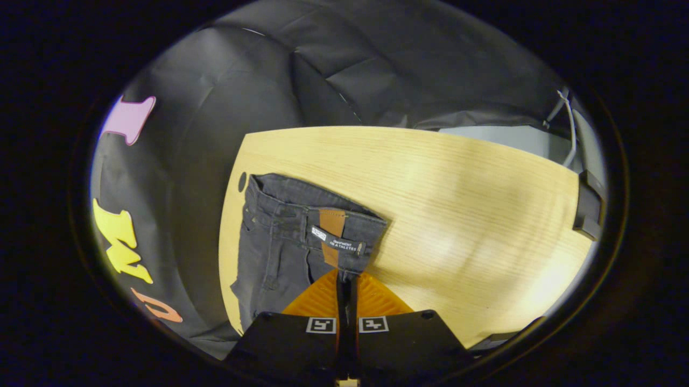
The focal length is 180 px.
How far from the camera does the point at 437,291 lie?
0.111 m

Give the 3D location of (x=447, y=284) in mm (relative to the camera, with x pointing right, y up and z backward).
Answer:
(86, -82, -108)

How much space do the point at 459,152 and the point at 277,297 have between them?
302 mm

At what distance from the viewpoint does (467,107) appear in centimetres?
57.0

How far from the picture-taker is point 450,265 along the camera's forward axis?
0.363 ft

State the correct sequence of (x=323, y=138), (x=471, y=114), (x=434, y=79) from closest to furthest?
(x=323, y=138) → (x=434, y=79) → (x=471, y=114)

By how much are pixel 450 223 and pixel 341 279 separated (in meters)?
0.100

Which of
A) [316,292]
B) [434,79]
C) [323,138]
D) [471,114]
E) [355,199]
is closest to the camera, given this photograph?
[316,292]

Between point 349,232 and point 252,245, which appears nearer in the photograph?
point 349,232

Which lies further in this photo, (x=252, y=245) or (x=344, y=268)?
(x=252, y=245)

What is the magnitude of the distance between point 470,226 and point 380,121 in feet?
2.902

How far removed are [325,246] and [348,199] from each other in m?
0.058

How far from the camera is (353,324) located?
65 mm

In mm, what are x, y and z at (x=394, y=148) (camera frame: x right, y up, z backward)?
(48, 55, -156)

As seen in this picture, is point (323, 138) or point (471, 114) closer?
point (323, 138)

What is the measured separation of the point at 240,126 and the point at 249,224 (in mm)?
399

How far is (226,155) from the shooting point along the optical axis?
0.449 m

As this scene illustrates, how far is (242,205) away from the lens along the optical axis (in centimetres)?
36.5

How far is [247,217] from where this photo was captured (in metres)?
0.290

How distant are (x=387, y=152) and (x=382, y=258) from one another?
0.114 meters

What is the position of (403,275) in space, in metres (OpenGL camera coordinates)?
(0.052, -0.078, -0.132)

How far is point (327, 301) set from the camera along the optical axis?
8.8 centimetres

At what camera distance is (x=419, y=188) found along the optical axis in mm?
138
